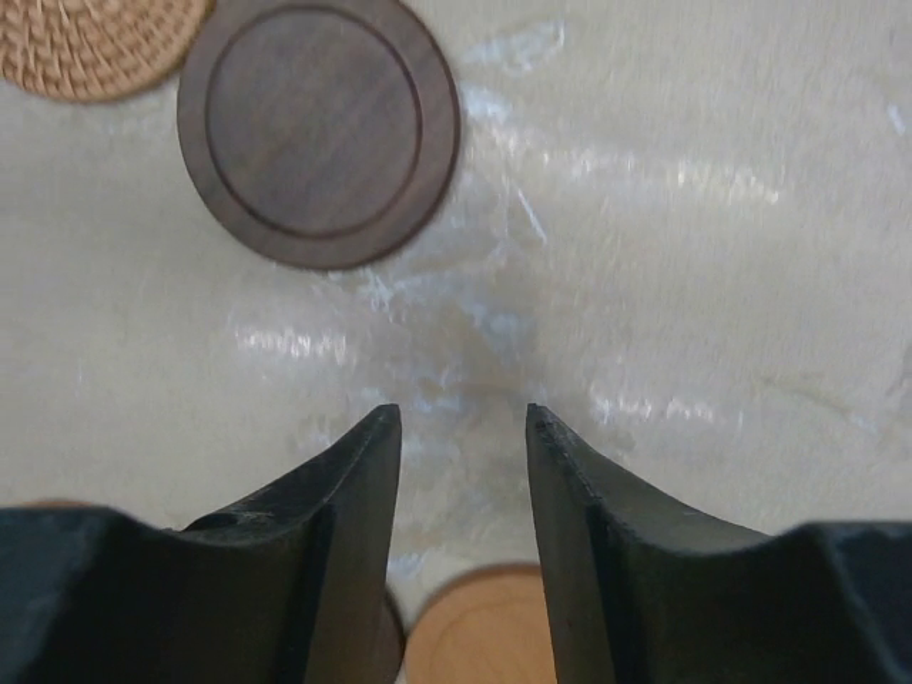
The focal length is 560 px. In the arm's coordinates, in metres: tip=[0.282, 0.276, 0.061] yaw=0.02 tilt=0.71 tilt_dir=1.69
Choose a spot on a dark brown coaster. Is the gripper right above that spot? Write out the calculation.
Dark brown coaster: pixel (318, 107)
Going straight down, the gripper lands at: (475, 378)
Offset right in the image ≈ -0.049 m
Offset up in the image ≈ 0.089 m
Image right, in the arm's axes = (cos(yaw), sin(yaw)) = (cos(0.02), sin(0.02)) = (1.000, 0.020)
Image up, in the arm's axes = (-sin(yaw), cos(yaw)) = (-0.020, 1.000)
Move = offset right × image right + offset up × image up = -0.049 × (1.000, 0.020) + 0.089 × (-0.020, 1.000) = (-0.051, 0.088) m
New position = tip + move = (0.282, 0.276) + (-0.051, 0.088) = (0.231, 0.364) m
Distance to move = √((-0.051)² + 0.088²) = 0.102 m
Lined up (within 0.02 m)? 0.102 ≥ 0.02, so no
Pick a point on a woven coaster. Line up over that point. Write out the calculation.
Woven coaster: pixel (74, 50)
Going straight down, the gripper lands at: (475, 378)
Offset right in the image ≈ -0.127 m
Offset up in the image ≈ 0.107 m
Image right, in the arm's axes = (cos(yaw), sin(yaw)) = (cos(0.02), sin(0.02)) = (1.000, 0.020)
Image up, in the arm's axes = (-sin(yaw), cos(yaw)) = (-0.020, 1.000)
Move = offset right × image right + offset up × image up = -0.127 × (1.000, 0.020) + 0.107 × (-0.020, 1.000) = (-0.129, 0.104) m
New position = tip + move = (0.282, 0.276) + (-0.129, 0.104) = (0.153, 0.380) m
Distance to move = √((-0.129)² + 0.104²) = 0.166 m
Already lined up (within 0.02 m)? 0.166 ≥ 0.02, so no
